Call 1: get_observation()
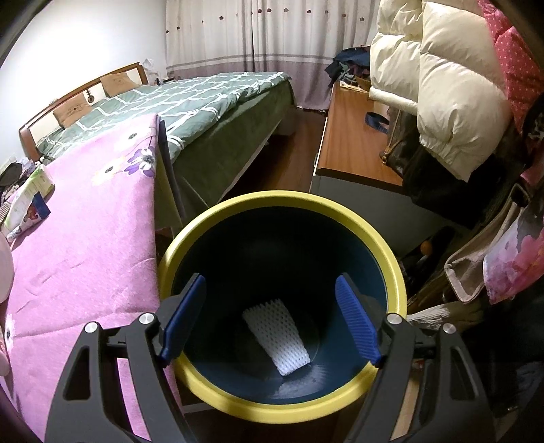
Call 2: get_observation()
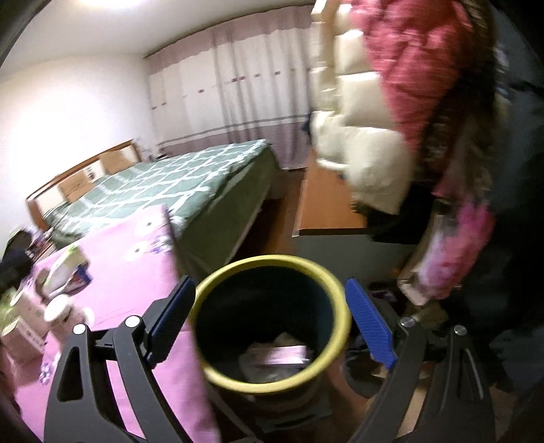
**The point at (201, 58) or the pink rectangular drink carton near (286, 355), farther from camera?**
point at (201, 58)

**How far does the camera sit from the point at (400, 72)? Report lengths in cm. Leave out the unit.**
14.9

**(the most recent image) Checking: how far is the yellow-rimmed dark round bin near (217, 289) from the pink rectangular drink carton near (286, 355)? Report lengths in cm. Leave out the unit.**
21.4

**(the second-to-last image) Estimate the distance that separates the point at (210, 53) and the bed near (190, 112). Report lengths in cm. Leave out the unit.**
237.2

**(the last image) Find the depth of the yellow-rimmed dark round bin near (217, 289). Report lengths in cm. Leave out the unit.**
33.2

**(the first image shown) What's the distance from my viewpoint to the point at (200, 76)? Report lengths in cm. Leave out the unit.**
244.7

